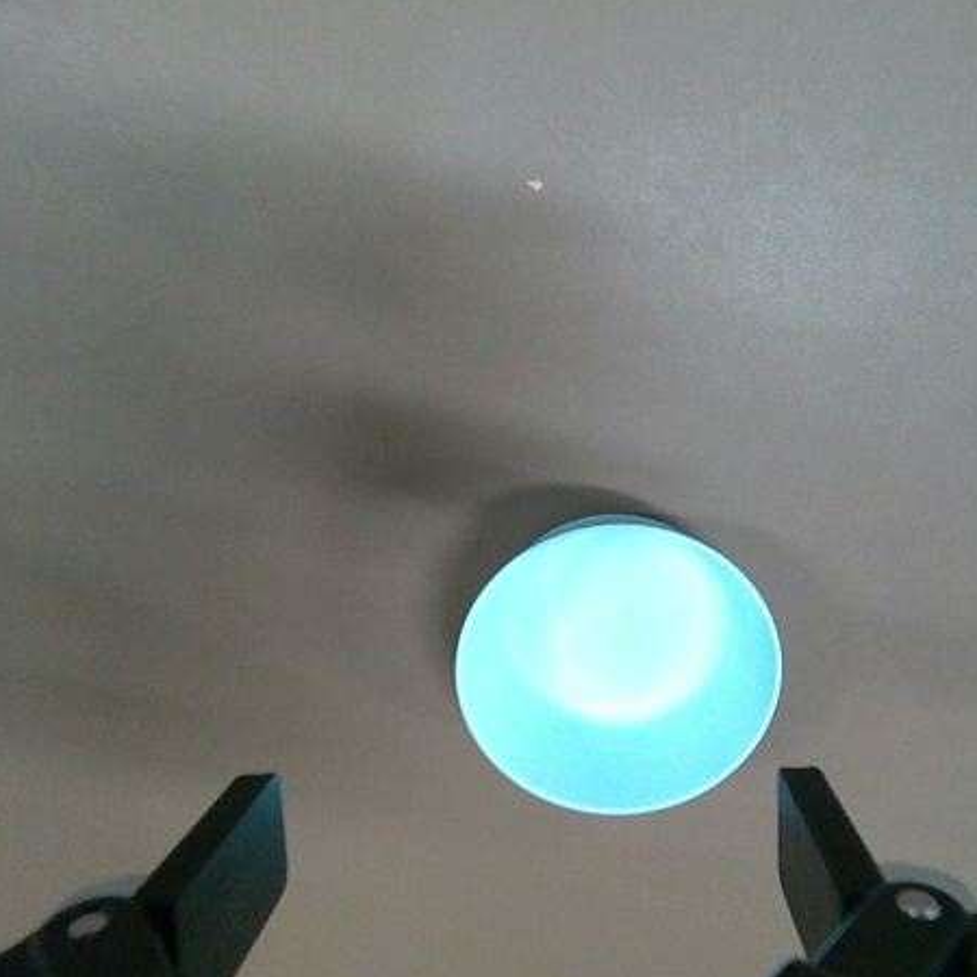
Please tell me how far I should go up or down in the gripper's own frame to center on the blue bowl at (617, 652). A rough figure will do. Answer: 3 centimetres down.
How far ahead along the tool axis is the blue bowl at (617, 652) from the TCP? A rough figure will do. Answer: 18 centimetres.
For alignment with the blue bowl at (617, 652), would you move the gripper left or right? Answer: Right.
